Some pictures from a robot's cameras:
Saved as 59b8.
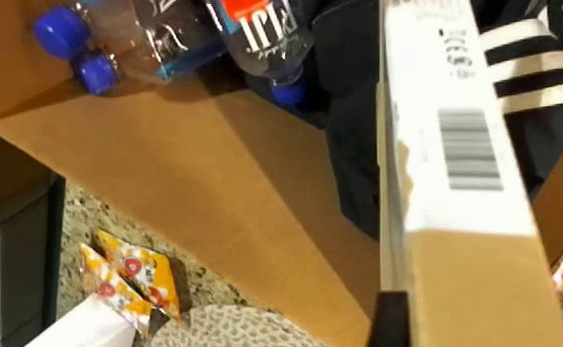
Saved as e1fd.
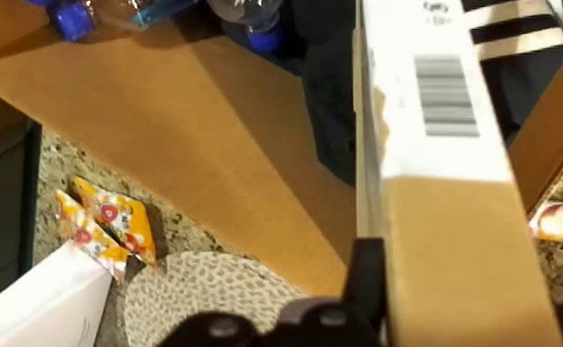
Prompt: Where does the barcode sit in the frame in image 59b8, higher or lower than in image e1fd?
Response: Lower

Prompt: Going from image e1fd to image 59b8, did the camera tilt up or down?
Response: Up

